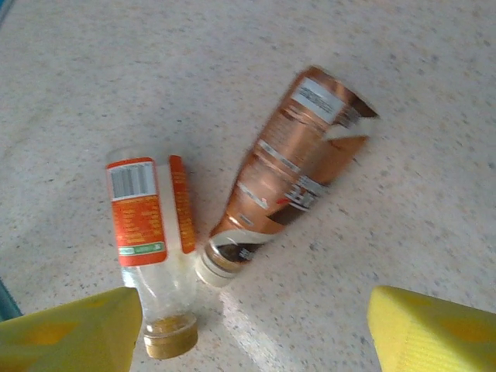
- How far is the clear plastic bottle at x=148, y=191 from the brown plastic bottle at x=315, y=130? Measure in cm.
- 12.1 centimetres
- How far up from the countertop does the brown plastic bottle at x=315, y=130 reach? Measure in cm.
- 6.4 centimetres
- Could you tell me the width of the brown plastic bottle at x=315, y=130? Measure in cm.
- 5.1 centimetres
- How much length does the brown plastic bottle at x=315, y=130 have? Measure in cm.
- 16.1 centimetres
